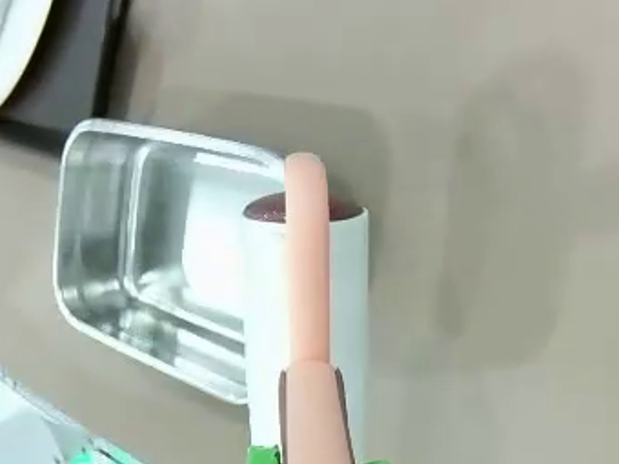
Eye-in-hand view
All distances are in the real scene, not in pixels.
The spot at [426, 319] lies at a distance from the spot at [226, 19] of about 21.4 cm.
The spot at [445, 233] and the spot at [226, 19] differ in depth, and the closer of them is the spot at [445, 233].
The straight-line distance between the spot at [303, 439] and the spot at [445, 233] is 19.6 cm.
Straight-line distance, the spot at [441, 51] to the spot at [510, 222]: 9.0 cm.
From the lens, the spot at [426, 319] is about 32.7 cm away.
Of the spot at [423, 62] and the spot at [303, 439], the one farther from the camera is the spot at [423, 62].
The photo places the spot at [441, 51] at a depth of 31.4 cm.
